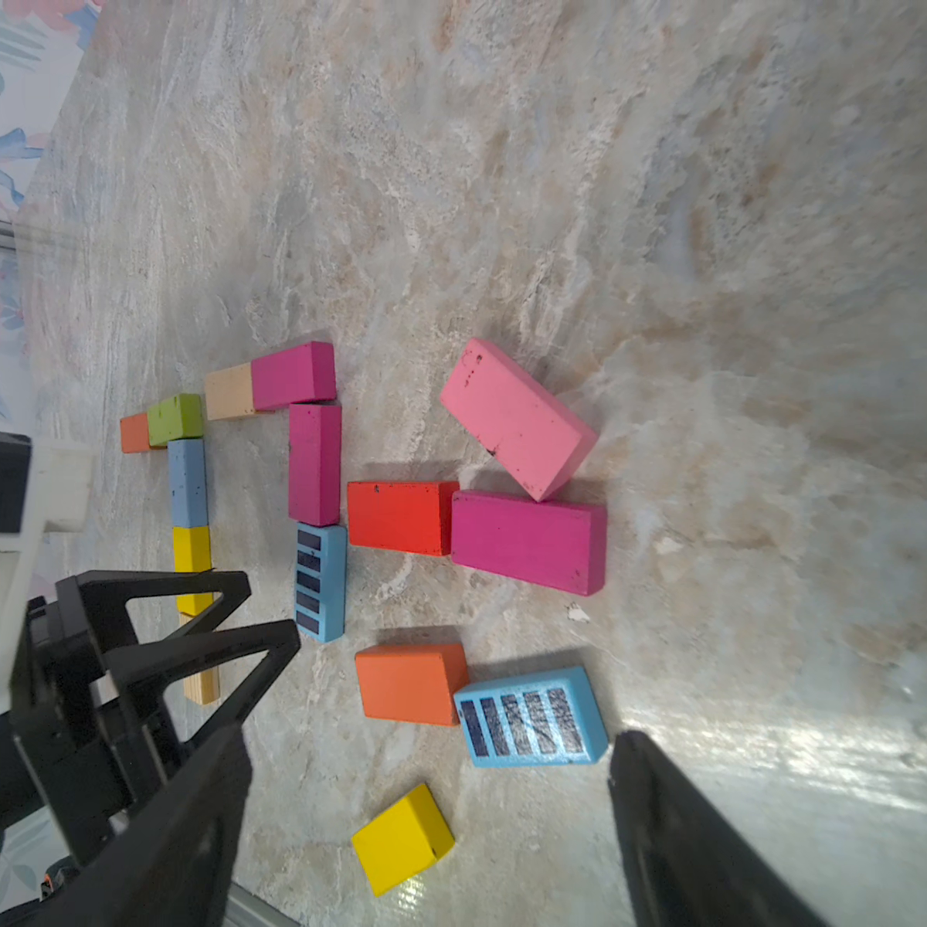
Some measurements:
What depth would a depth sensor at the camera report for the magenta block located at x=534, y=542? 19.5 cm
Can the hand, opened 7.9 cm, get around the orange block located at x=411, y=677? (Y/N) Y
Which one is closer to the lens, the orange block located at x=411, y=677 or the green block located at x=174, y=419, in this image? the orange block
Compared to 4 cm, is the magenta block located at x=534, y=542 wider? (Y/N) N
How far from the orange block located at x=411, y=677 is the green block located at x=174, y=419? 26.5 cm
